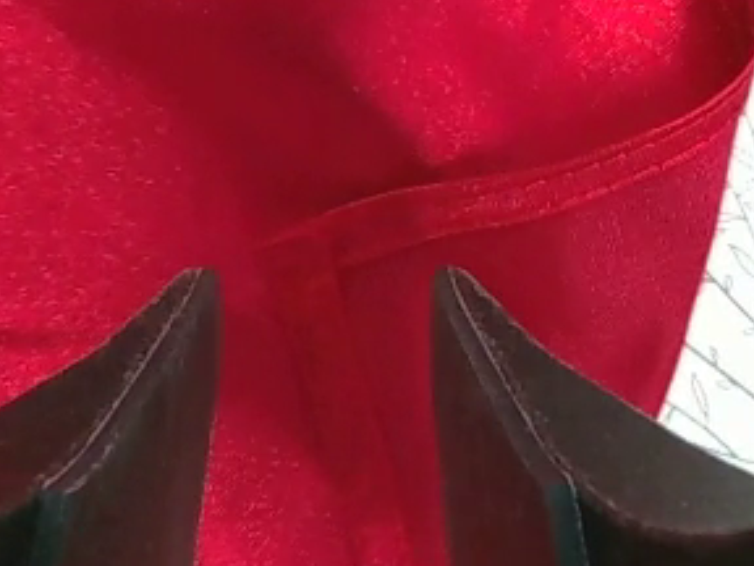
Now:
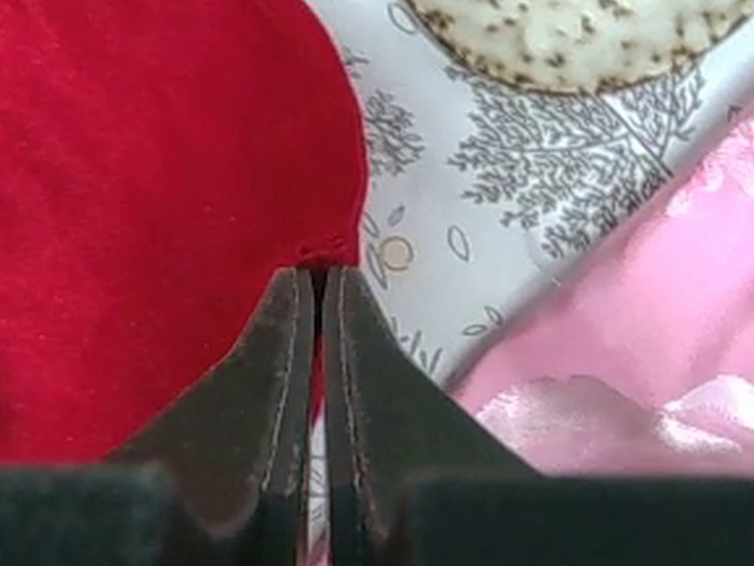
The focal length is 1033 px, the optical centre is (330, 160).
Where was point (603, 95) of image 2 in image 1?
out of view
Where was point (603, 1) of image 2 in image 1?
out of view
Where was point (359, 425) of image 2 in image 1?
on the gripper
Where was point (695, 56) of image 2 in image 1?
out of view
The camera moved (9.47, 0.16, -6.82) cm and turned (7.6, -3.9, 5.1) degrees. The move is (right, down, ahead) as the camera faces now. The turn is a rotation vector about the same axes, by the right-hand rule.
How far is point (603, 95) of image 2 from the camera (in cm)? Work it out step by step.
In image 1: out of view, so can't triangulate
Estimated depth ~ 22.7 cm
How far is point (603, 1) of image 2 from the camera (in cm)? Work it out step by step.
In image 1: out of view, so can't triangulate
Estimated depth ~ 22.0 cm
